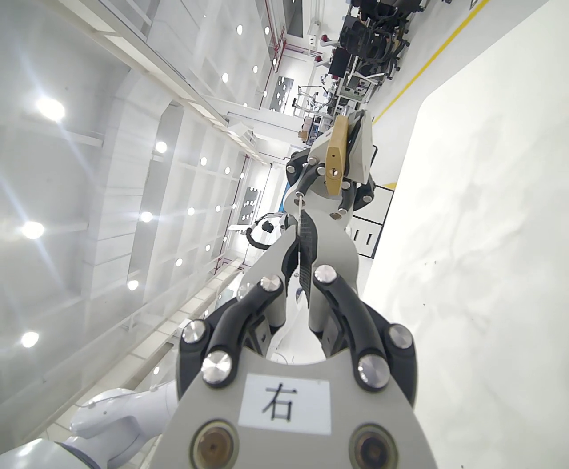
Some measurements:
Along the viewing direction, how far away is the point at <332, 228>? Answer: 10.6 centimeters
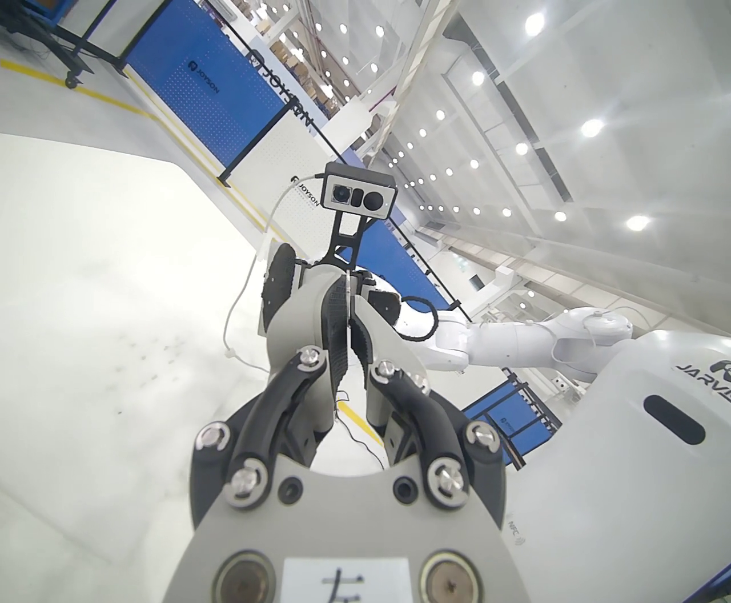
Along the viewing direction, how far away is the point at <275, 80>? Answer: 273.1 centimeters
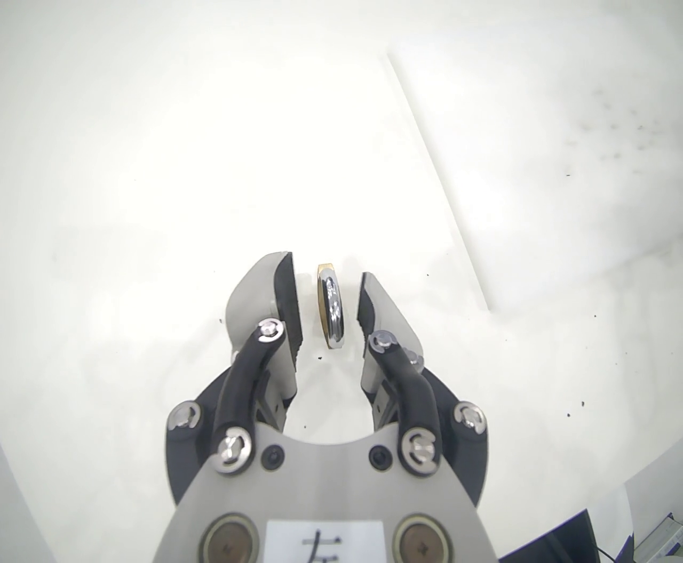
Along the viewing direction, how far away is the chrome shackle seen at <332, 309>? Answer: 11.8 centimeters
